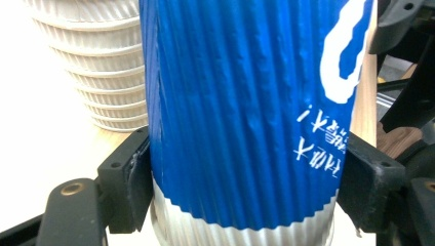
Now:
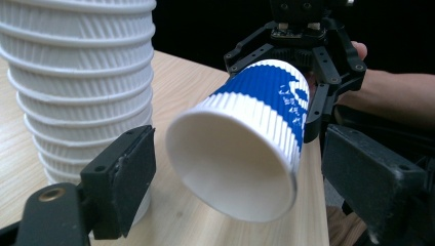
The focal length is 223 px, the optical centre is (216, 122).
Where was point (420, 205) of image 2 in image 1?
on the gripper
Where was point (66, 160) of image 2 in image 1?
[58, 22]
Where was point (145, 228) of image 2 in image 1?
hidden
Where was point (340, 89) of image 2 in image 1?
moved
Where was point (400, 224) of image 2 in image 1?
on the gripper
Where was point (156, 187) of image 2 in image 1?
hidden
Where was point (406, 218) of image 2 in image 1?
on the gripper
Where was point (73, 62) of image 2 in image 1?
out of view
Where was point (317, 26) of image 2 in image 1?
out of view
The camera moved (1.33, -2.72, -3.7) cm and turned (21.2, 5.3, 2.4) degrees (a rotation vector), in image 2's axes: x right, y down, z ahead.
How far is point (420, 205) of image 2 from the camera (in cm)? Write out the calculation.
In image 1: it moves with the camera, so can't triangulate
Depth by eye ≈ 5.4 cm
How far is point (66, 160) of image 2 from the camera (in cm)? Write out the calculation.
In image 1: (58, 22)
Lens distortion: small
With the camera's turn undone = (58, 22) rotated by (-21.2, -5.3, -2.4) degrees = (38, 114)
Parallax in y = 114 − 160 = -46 px
Pixels from centre = 114 − 122 = -8 px
Depth = (focal length × move down − pixels from centre × move ahead) ÷ parallax = (223 × (-2.72) − (-8) × (-3.7)) ÷ (-46) = (-606.56 − 29.6) ÷ (-46) = -636.16 ÷ (-46) = 13.8 cm
